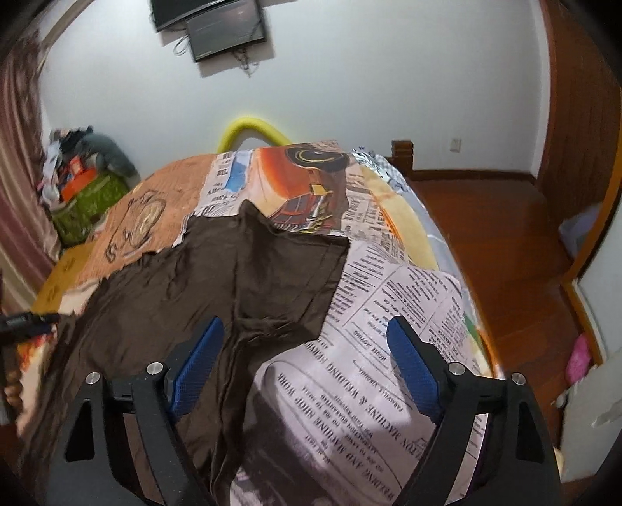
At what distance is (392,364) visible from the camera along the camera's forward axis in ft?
0.45

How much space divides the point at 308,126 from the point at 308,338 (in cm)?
131.5

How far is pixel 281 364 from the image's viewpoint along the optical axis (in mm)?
159

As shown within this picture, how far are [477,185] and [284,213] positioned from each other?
1631 millimetres

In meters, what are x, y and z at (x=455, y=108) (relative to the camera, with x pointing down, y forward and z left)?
(-0.926, 1.034, -0.937)

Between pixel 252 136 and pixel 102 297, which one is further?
pixel 252 136

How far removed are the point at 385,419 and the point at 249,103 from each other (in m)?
1.42

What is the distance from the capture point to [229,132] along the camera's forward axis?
120.2 cm

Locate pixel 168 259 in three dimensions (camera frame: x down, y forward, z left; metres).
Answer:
(0.001, 0.299, 0.190)

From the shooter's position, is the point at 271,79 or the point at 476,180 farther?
the point at 476,180

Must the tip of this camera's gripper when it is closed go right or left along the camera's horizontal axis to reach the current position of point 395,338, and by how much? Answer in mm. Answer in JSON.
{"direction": "right", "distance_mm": 41}

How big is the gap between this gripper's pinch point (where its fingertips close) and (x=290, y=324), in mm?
38

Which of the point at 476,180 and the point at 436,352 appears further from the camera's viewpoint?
the point at 476,180

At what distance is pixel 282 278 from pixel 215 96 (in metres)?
1.34

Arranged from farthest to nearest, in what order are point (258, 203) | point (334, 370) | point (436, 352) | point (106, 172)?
point (106, 172), point (258, 203), point (334, 370), point (436, 352)

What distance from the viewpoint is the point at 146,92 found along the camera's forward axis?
37.66 inches

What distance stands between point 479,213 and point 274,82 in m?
1.39

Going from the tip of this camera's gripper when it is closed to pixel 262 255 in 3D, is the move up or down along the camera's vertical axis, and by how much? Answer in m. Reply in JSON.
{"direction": "up", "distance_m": 0.040}

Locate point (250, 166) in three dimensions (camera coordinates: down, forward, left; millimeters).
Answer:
(-225, 546, 128)

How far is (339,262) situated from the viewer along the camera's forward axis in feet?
0.70

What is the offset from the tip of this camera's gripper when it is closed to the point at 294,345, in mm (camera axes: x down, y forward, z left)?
(26, 36, 8)

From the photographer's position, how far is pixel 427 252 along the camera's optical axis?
30.6 cm

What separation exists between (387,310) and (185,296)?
192 millimetres

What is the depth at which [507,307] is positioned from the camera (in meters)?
0.76

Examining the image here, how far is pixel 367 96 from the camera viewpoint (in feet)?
3.50

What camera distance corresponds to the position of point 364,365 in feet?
0.47

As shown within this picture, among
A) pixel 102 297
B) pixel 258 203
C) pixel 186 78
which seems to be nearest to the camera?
pixel 102 297
